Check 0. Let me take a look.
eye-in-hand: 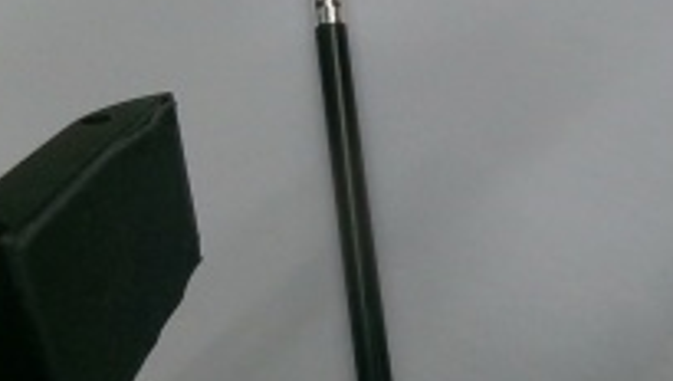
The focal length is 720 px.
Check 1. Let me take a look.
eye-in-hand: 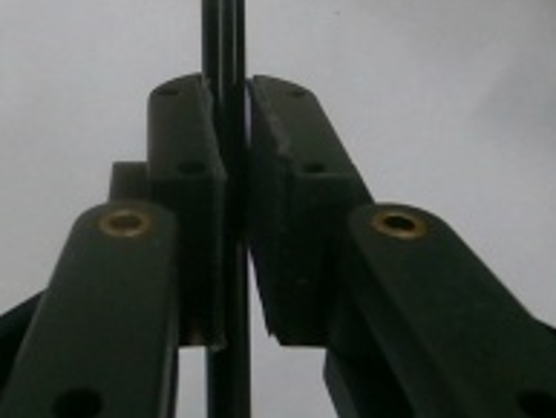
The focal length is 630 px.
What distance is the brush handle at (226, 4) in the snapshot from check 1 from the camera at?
0.111 m
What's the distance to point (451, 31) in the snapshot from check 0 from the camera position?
0.173 m
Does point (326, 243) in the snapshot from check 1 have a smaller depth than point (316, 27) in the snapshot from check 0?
Yep
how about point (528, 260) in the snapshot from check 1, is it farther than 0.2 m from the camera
Yep
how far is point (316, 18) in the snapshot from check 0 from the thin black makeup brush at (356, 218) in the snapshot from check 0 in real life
0.050 m
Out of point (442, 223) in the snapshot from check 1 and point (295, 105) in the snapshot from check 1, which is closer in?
Point (442, 223) in the snapshot from check 1
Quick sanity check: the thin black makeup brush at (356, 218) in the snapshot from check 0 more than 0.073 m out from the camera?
Yep
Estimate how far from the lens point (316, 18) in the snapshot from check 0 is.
0.175 m
